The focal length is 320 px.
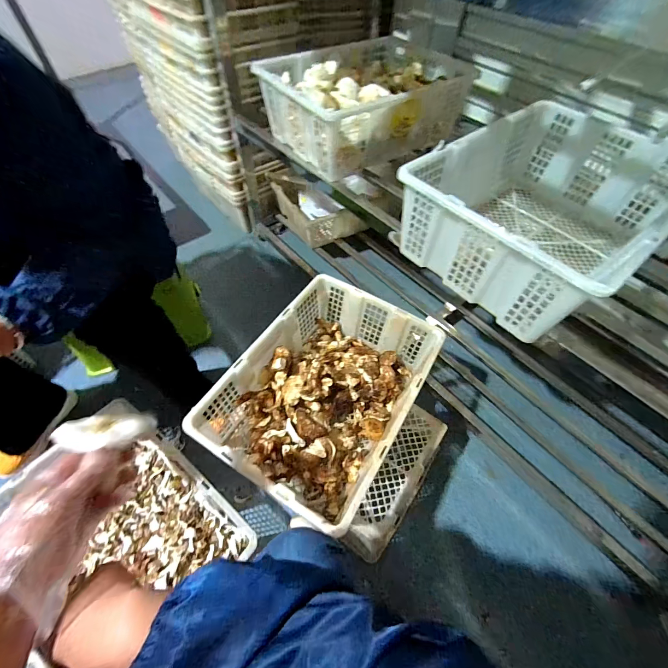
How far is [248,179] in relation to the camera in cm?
120.3

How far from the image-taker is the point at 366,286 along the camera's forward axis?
1.251 m

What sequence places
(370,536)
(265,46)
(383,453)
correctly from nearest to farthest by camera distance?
(383,453), (370,536), (265,46)

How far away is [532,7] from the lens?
902mm

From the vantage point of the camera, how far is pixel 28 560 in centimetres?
26.9

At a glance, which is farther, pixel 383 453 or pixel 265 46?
pixel 265 46

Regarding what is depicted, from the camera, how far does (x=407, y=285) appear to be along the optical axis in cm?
124.7

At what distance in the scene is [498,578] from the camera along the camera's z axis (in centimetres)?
75.8

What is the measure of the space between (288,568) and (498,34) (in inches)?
56.45

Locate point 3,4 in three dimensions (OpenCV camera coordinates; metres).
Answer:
(-1.444, -1.442, 1.414)

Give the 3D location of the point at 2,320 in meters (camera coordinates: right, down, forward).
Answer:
(-0.460, -0.019, 0.449)

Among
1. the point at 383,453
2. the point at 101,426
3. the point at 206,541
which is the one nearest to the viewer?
the point at 101,426

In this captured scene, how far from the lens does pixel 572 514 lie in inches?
31.79

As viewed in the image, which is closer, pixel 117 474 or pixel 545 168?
pixel 117 474

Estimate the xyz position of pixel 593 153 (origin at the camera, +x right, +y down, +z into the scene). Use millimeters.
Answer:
(553, -383, 688)

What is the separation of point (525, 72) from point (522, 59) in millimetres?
35

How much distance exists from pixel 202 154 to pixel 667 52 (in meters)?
1.343

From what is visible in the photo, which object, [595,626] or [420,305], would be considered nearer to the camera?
[595,626]

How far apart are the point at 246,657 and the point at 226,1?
1.313m

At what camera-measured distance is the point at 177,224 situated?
1.338 meters

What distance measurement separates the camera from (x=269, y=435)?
2.343 ft

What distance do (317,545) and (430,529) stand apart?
1.834 feet

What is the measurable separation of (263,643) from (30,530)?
0.227 m
